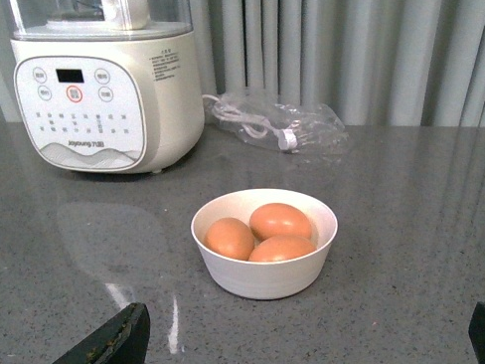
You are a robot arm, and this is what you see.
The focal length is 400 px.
Operator: For alignment with the white bowl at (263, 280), would you move the gripper left or right?
Robot: left
Operator: How deep is the white bowl relative to the fingertips, in the gripper's pointing direction, in cm? Round it.
Robot: 16cm
Operator: Is the top egg at (274, 218) less than 49cm from the gripper's fingertips?
Robot: yes
